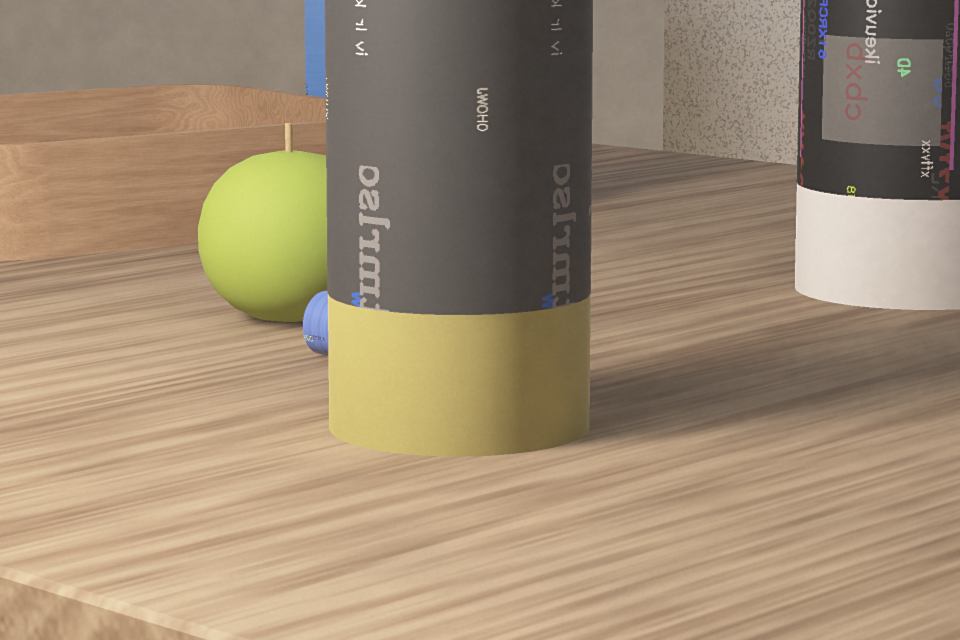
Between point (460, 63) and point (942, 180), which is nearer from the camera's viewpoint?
point (460, 63)

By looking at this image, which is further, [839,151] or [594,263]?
[594,263]

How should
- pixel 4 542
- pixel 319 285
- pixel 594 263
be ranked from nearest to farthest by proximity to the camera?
pixel 4 542 < pixel 319 285 < pixel 594 263

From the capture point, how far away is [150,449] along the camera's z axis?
76.7 cm

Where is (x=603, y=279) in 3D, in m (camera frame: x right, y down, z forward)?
(0.048, -0.016, 1.051)

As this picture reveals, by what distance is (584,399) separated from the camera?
2.564 feet

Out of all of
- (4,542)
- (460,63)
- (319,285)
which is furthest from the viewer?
(319,285)

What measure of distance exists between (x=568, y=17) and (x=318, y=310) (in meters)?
0.179

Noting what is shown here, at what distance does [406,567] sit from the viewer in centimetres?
64.5

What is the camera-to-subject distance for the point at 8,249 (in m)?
1.095

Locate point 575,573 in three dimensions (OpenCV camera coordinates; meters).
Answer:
(0.022, 0.060, 0.640)

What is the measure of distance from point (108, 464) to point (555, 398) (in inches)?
4.96

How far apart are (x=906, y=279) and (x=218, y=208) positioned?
249mm

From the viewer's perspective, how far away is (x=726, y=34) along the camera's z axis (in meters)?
1.700

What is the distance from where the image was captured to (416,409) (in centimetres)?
75.7

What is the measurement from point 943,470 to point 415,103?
0.175 meters

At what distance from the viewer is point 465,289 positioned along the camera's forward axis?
74.9 centimetres

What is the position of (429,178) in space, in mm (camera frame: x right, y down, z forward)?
(-14, -39, 745)

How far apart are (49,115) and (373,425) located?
0.577m

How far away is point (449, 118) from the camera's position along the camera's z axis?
74.1cm

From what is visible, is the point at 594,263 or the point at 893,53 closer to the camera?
the point at 893,53

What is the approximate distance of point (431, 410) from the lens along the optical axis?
75.6 cm

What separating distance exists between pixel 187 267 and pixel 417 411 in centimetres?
34.0
